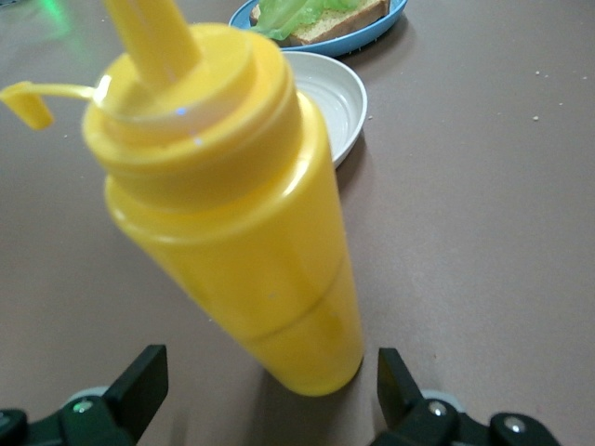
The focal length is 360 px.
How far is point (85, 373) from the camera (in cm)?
19.8
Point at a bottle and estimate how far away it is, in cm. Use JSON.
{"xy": [231, 203], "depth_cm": 6.0}
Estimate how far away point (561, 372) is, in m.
0.152
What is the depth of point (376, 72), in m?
0.327
